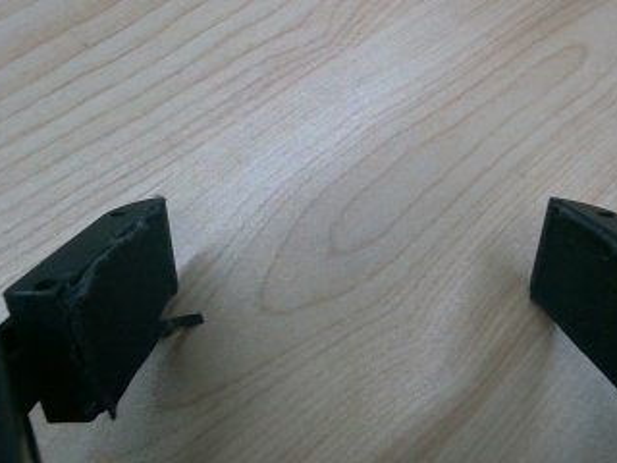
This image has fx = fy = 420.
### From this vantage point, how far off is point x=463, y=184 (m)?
0.109

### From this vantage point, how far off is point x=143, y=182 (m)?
0.112

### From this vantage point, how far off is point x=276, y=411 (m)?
0.088

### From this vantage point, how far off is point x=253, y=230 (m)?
0.105

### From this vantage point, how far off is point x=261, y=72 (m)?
0.126

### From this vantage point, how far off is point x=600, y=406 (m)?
0.087

